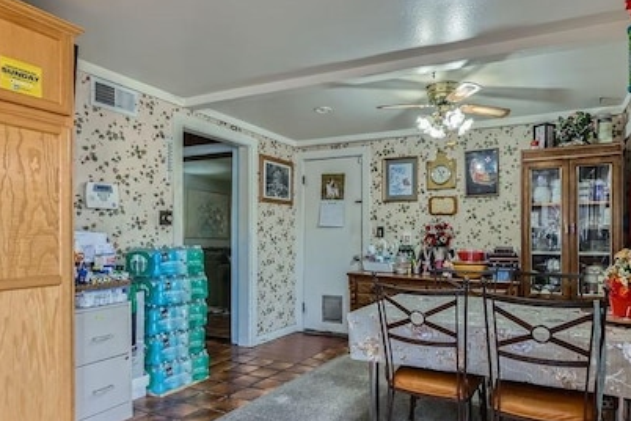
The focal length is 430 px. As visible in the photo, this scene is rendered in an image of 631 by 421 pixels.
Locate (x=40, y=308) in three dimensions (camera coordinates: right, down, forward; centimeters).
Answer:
(-139, 51, 233)

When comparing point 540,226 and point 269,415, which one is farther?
point 540,226

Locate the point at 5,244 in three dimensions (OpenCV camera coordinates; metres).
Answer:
(-1.47, 0.17, 2.22)

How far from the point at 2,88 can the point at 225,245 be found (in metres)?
3.98

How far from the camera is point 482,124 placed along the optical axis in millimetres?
4309

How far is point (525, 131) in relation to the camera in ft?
13.6

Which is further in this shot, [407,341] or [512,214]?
[512,214]

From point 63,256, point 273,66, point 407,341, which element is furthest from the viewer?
point 273,66

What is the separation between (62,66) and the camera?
2474 mm

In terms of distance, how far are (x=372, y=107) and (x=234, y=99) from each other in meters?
1.23

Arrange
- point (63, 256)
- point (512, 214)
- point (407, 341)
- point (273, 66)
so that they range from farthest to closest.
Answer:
1. point (512, 214)
2. point (273, 66)
3. point (63, 256)
4. point (407, 341)

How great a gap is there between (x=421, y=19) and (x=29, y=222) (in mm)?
2303

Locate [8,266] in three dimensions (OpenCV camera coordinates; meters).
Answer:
(-1.46, 0.28, 2.22)

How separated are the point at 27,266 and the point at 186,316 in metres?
1.48

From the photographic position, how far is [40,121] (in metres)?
2.38

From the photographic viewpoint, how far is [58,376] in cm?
240

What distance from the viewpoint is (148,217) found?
3680 mm

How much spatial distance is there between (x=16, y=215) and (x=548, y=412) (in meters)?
2.64

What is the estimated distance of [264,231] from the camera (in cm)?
490

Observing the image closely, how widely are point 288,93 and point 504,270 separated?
2.33 meters

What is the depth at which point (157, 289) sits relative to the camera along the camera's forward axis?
11.2ft

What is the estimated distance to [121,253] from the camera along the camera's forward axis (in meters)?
3.46

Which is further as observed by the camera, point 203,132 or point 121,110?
point 203,132
